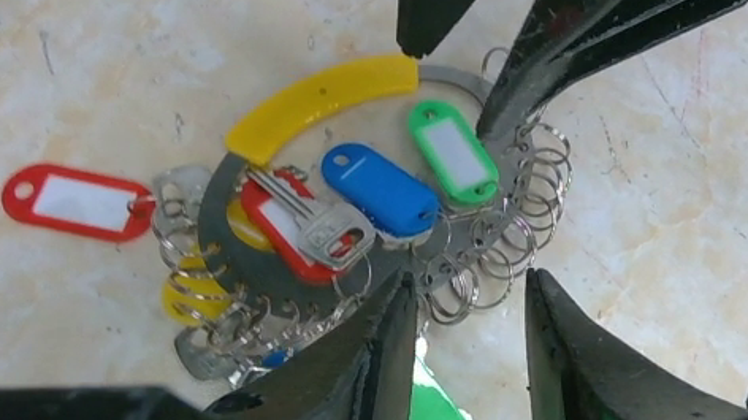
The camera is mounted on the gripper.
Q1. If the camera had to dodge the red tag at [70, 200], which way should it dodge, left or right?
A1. right

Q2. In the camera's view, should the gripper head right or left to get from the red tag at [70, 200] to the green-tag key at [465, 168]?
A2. right

